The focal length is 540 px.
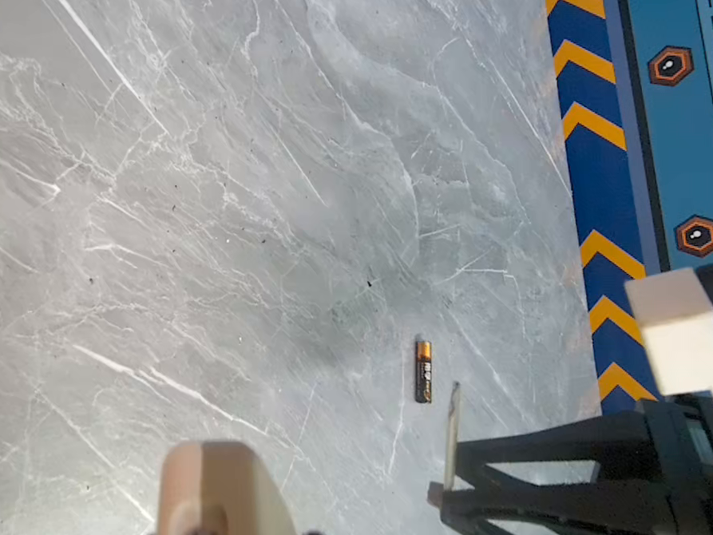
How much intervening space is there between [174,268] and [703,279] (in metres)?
0.21

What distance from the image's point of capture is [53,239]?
0.21 meters

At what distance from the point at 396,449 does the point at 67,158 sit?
0.953 ft

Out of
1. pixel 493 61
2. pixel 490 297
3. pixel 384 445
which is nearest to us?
pixel 384 445

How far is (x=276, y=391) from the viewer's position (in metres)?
0.31

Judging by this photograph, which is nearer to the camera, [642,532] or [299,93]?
[642,532]

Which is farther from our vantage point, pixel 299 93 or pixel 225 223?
pixel 299 93

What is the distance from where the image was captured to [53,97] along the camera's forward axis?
0.722 feet

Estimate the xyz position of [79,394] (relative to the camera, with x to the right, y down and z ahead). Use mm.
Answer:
(-123, 53, 217)

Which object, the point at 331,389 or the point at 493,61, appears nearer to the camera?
the point at 331,389

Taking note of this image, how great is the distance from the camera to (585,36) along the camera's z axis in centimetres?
80.5

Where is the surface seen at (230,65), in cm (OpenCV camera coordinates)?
(-7.7, -11.3, 31.0)

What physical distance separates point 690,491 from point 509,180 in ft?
1.37

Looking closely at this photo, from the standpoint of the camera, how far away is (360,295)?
15.20 inches

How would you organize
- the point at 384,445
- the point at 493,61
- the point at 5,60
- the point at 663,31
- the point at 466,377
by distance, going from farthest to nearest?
the point at 663,31 → the point at 493,61 → the point at 466,377 → the point at 384,445 → the point at 5,60

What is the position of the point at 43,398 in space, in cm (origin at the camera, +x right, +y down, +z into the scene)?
(-13.2, 5.2, 20.5)

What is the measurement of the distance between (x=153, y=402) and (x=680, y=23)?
2.521 feet

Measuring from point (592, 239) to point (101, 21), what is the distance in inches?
28.20

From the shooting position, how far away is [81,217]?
0.23 m

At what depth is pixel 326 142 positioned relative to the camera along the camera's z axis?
37.4 cm

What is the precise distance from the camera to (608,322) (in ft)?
2.64

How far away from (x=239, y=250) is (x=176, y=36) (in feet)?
0.38

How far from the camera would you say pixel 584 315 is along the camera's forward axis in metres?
0.73
